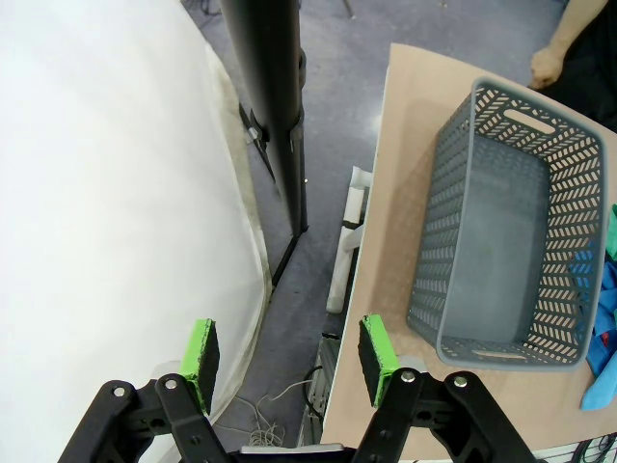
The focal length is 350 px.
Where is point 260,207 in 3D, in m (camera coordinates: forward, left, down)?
(1.319, 0.182, -0.095)

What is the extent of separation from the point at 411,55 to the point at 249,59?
42.3 centimetres

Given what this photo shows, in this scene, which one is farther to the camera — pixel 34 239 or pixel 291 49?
pixel 34 239

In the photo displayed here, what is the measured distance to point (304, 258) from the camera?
1297mm

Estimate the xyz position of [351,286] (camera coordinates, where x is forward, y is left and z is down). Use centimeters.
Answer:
(126.8, -15.6, 19.8)

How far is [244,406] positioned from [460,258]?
3.682ft

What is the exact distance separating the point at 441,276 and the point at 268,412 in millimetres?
1148

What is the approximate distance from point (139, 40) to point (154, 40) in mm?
115

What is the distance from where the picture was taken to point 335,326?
50.19 inches

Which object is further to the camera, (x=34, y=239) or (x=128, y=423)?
(x=34, y=239)

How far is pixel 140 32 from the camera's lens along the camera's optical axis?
0.596 metres

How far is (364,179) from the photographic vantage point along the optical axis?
4.317 feet

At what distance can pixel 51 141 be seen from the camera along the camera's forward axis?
287mm

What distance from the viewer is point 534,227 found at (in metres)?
0.441

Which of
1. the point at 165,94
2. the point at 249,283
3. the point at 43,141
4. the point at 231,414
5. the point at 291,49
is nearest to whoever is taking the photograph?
the point at 291,49

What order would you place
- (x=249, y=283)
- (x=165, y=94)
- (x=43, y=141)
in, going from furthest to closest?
1. (x=249, y=283)
2. (x=165, y=94)
3. (x=43, y=141)

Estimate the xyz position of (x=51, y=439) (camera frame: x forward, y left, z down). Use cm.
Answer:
(19.4, 21.2, 17.0)

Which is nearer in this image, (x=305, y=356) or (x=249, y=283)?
(x=249, y=283)

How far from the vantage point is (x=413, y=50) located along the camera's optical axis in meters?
0.458

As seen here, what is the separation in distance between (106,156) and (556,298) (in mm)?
630

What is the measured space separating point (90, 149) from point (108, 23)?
0.912 ft

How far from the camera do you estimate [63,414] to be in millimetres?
218

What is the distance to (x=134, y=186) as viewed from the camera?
456mm
